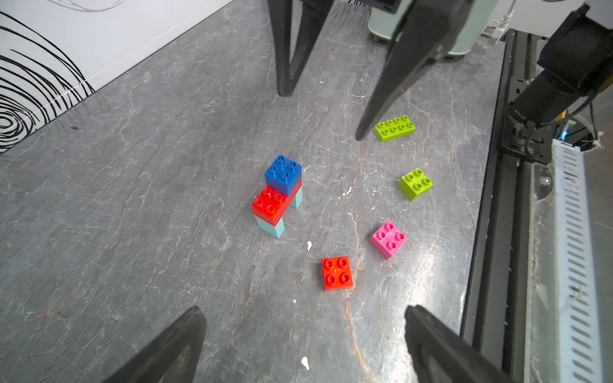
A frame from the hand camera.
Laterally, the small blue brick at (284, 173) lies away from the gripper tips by 2.2 centimeters left.
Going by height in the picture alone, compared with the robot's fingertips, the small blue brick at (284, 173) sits higher.
